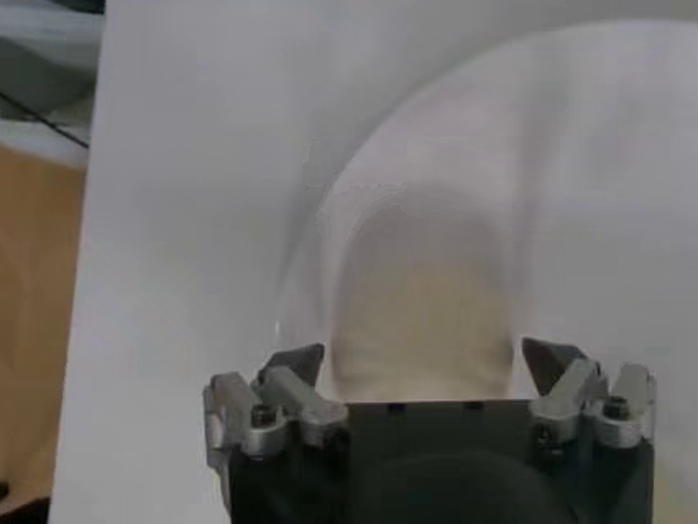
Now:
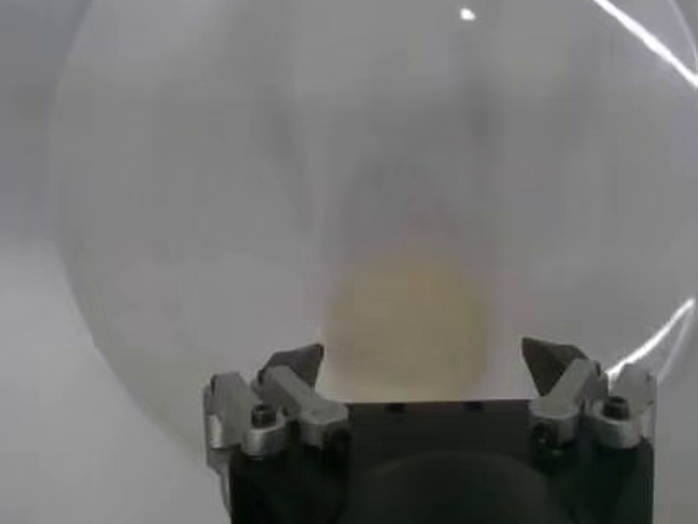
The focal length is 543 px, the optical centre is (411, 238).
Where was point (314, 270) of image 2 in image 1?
hidden
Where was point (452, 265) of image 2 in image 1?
[669, 477]
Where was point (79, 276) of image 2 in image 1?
hidden
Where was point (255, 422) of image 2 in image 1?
on the gripper
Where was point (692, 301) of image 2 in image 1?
out of view
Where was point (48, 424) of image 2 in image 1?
out of view
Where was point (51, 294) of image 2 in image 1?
hidden
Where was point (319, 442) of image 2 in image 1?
on the gripper
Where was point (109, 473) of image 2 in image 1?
out of view
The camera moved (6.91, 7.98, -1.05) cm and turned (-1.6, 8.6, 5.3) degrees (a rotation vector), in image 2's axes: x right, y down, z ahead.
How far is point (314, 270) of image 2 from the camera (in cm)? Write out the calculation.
In image 1: hidden, so can't triangulate
Depth by eye ≈ 26.9 cm
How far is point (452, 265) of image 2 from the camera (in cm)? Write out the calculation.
In image 1: (669, 477)
Lens distortion: small
Without the rotation = (669, 477) rotated by (1.6, -8.6, -5.3) degrees = (591, 426)
Parallax in y = 426 - 265 = 161 px
Pixels from centre = 426 - 238 = 188 px
Depth = (focal length × move down - pixels from centre × move ahead) / parallax = (543 × 7.98 - 188 × (-1.05)) / 161 = (4333.14 - (-197.4)) / 161 = 4530.54 / 161 = 28.1 cm
